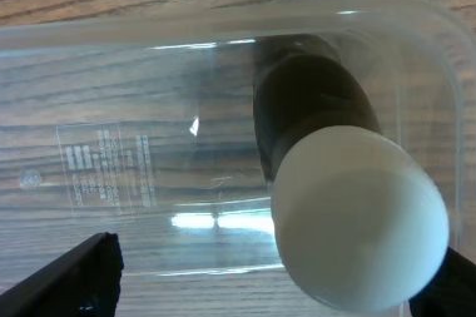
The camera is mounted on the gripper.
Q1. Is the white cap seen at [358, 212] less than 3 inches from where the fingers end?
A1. Yes

